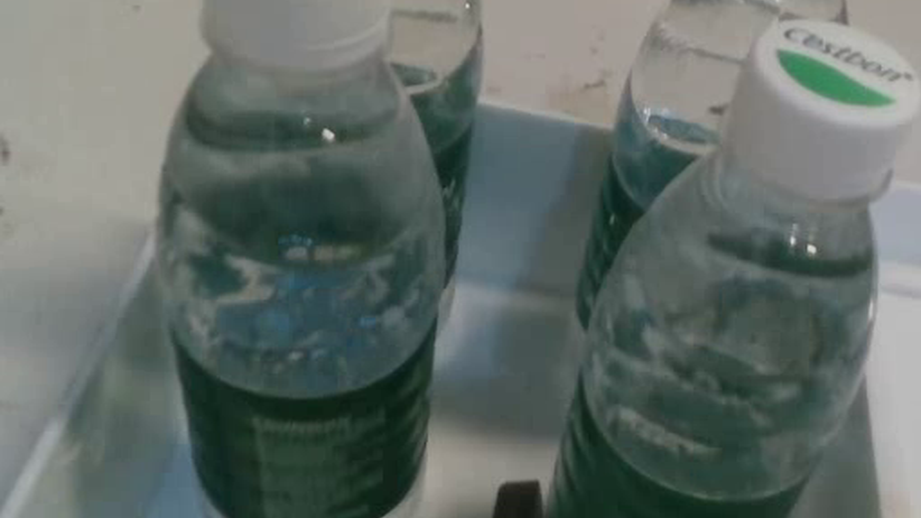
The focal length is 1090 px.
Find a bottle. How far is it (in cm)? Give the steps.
Position in the image: (728, 336)
Opposite edges: (615, 267), (857, 388)
Size in the image = sqrt((857 - 615)^2 + (388 - 267)^2) = 271 px
True size ≈ 5.7 cm
Distance from the camera = focal length * true size / size in the image = 1090 * 5.7 / 271 = 22.9 cm
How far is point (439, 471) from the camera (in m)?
0.34
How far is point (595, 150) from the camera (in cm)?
35.2
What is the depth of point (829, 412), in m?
0.23
